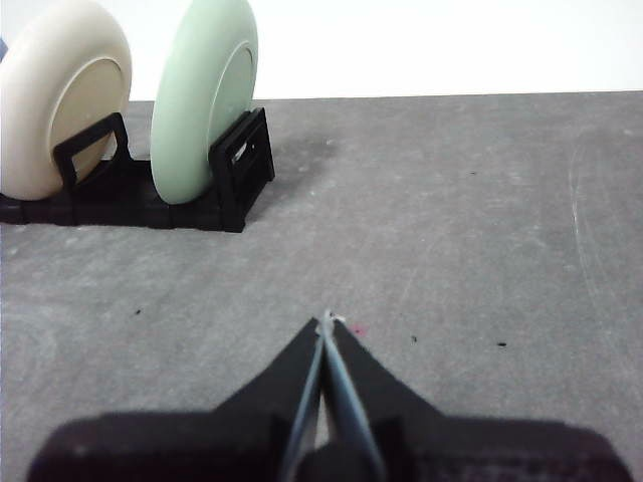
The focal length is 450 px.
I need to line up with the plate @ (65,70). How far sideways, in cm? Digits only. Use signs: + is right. -21.3
